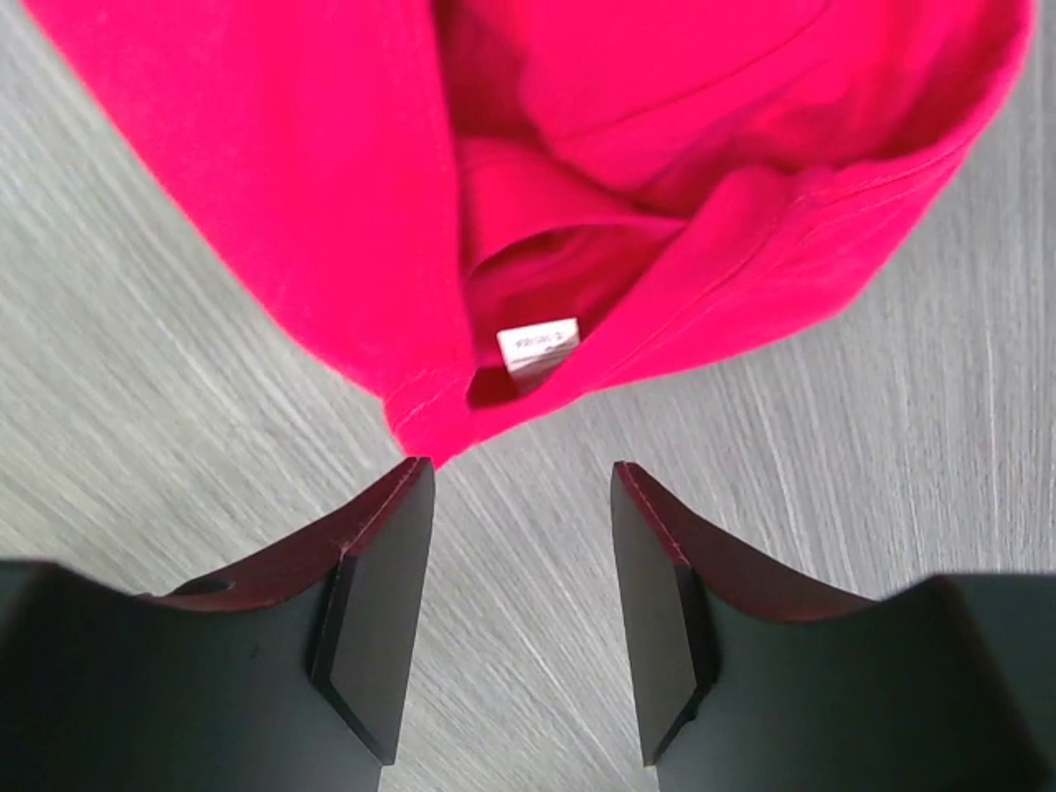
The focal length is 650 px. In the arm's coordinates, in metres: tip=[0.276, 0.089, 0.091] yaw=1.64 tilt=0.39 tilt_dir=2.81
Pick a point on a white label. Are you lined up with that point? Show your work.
White label: pixel (537, 347)
Spot straight below the gripper: (490, 353)
Gap right in the image ≈ 0.015 m
Gap up in the image ≈ 0.001 m
Image right, in the arm's axes = (cos(yaw), sin(yaw)) = (cos(1.64), sin(1.64)) = (-0.069, 0.998)
Image up, in the arm's axes = (-sin(yaw), cos(yaw)) = (-0.998, -0.069)
Move = gap right * image right + gap up * image up = 0.015 * (-0.069, 0.998) + 0.001 * (-0.998, -0.069) = (-0.002, 0.015) m
Goal = tip + move = (0.276, 0.089) + (-0.002, 0.015) = (0.274, 0.104) m
Length of the move = sqrt((-0.002)^2 + 0.015^2) = 0.015 m
Lined up (within 0.02 m)? 0.015 < 0.02, so yes
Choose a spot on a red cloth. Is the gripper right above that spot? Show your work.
Red cloth: pixel (687, 177)
Spot straight below the gripper: (490, 353)
Gap right in the image ≈ 0.056 m
Gap up in the image ≈ 0.053 m
Image right, in the arm's axes = (cos(yaw), sin(yaw)) = (cos(1.64), sin(1.64)) = (-0.069, 0.998)
Image up, in the arm's axes = (-sin(yaw), cos(yaw)) = (-0.998, -0.069)
Move = gap right * image right + gap up * image up = 0.056 * (-0.069, 0.998) + 0.053 * (-0.998, -0.069) = (-0.057, 0.052) m
Goal = tip + move = (0.276, 0.089) + (-0.057, 0.052) = (0.219, 0.141) m
Length of the move = sqrt((-0.057)^2 + 0.052^2) = 0.077 m
Lined up (within 0.02 m)? 0.077 >= 0.02, so no
